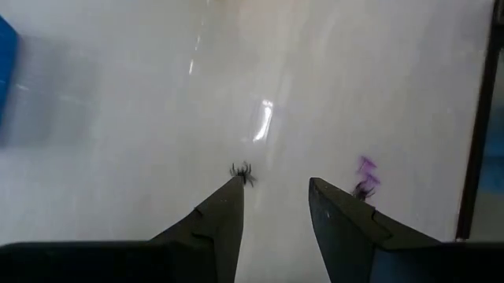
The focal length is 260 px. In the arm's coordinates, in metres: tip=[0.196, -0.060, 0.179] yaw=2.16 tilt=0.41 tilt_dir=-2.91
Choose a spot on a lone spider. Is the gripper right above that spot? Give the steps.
Lone spider: at (242, 170)
Going straight down, the gripper lands at: (239, 166)
Gap right in the image ~ 0.002 m
Gap up in the image ~ -0.005 m
Image right, in the arm's axes = (cos(yaw), sin(yaw)) = (cos(2.16), sin(2.16)) = (-0.556, 0.831)
Image up, in the arm's axes = (-sin(yaw), cos(yaw)) = (-0.831, -0.556)
Move = gap right * image right + gap up * image up = 0.002 * (-0.556, 0.831) + (-0.005) * (-0.831, -0.556) = (0.003, 0.004) m
Target = tip + move = (0.196, -0.060) + (0.003, 0.004) = (0.199, -0.056) m
Distance to move = sqrt(0.003**2 + 0.004**2) = 0.005 m
Lined up (within 0.02 m)? 0.005 < 0.02, so yes
